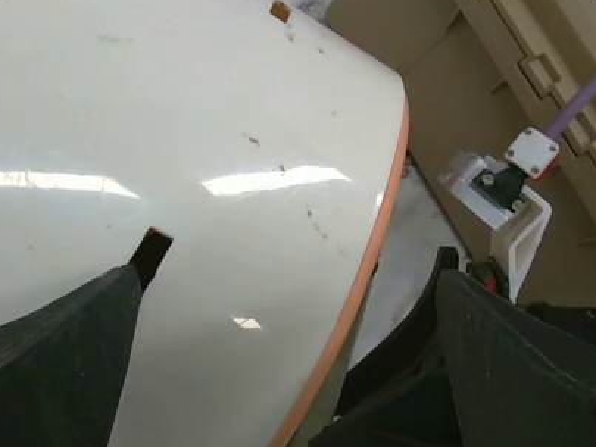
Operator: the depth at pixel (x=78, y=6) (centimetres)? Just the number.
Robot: 16.2
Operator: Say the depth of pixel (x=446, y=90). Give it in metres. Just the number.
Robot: 0.495
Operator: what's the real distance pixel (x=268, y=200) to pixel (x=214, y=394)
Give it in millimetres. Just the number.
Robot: 57
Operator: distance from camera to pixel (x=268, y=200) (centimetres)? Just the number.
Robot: 16.7
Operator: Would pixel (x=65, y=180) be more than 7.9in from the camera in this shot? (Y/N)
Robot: N
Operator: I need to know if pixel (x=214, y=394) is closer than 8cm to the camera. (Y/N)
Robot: N
